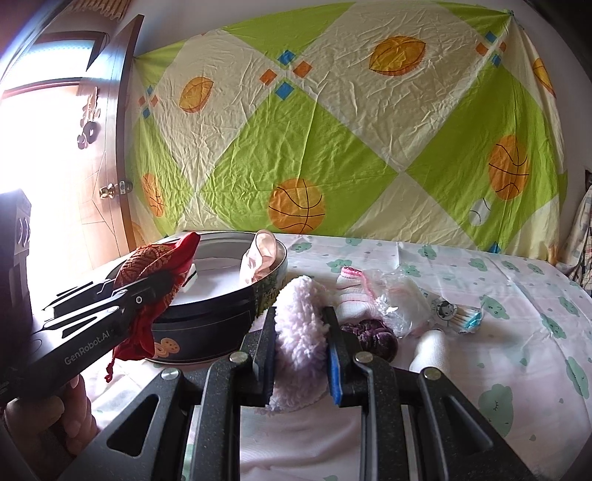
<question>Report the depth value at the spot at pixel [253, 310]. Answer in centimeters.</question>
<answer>Approximately 21.5 centimeters</answer>
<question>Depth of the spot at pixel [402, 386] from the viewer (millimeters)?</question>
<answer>Approximately 67 millimeters</answer>
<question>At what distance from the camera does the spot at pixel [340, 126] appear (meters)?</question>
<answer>Approximately 0.438 meters</answer>
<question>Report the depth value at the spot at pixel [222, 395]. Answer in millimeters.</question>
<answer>Approximately 59 millimeters</answer>
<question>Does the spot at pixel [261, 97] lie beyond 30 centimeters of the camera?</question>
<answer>Yes</answer>
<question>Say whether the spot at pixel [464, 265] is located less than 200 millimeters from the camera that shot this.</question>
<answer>No</answer>
